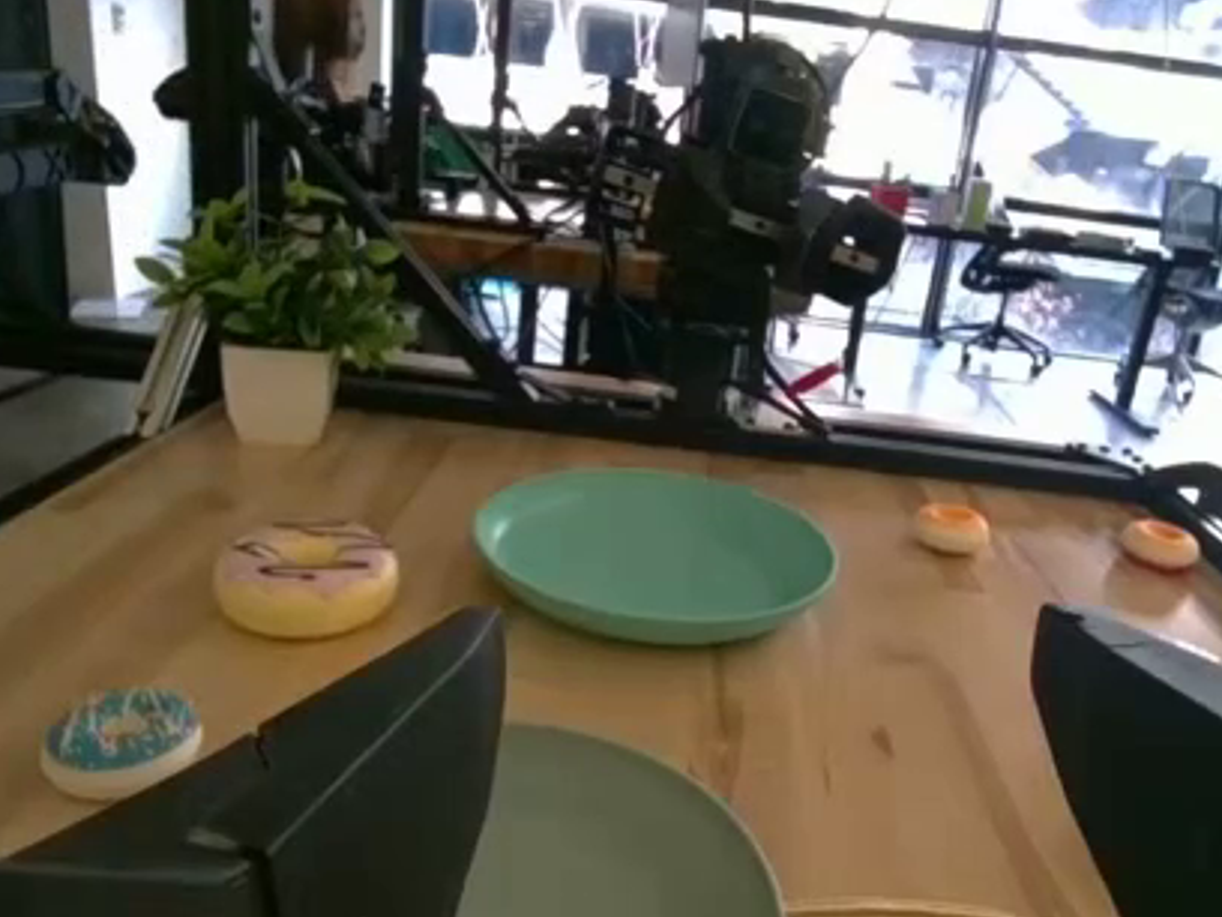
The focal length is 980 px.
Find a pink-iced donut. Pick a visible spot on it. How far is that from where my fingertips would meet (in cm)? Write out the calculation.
Where the fingertips would meet: at (794, 658), depth ≈ 10.9 cm
Pink-iced donut: at (306, 573), depth ≈ 43.7 cm
Ahead = object depth − fingertip depth = 43.7 − 10.9 = 32.8 cm
Right of the fingertips ≈ -18.6 cm
Down from the fingertips ≈ 1.8 cm
Straight-line distance = √(ahead² + right² + down²) = √(32.8² + (-18.6)² + 1.8²) = 37.7 cm
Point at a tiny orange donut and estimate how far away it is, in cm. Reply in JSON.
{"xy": [1160, 543], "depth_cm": 64.6}
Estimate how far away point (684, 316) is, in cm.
72.8
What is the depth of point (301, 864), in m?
0.06
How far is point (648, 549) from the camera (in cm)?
56.8
